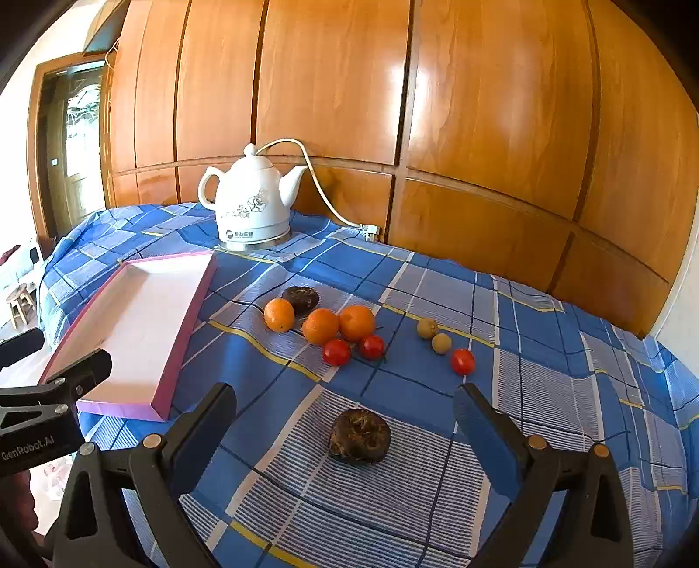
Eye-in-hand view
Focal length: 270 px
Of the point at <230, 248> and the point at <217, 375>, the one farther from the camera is the point at <230, 248>.
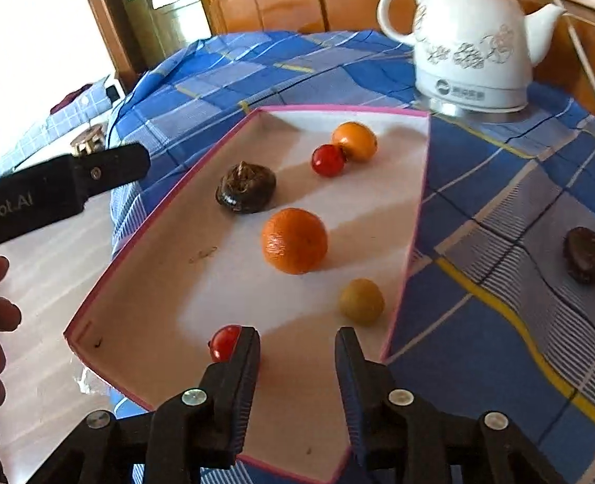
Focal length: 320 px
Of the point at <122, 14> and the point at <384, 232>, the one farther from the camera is the point at <122, 14>.
